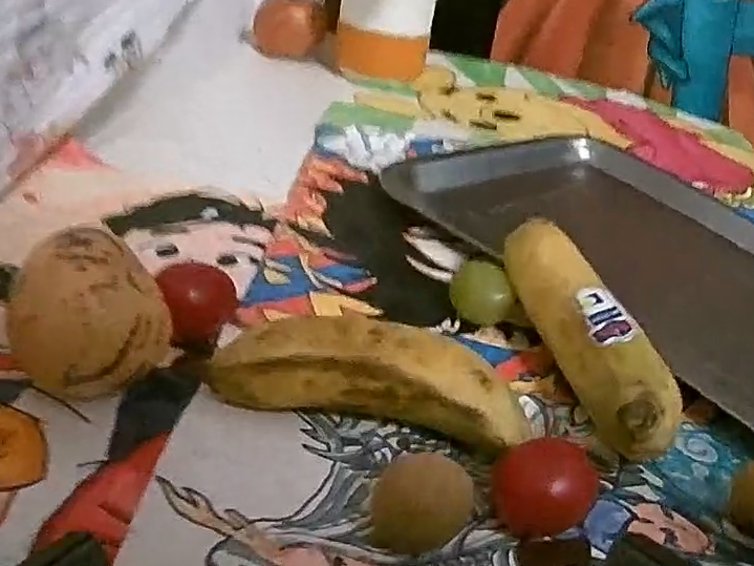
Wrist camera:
Operator: Could the gripper sweep through the whole right half of the photo and hit the red fruit @ 543,483? Format: JSON
Robot: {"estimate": "yes"}
Operator: If this photo were flipped top-to-bottom, on which side of centre would the red fruit @ 543,483 be: right or left? Format: JSON
Robot: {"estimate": "right"}
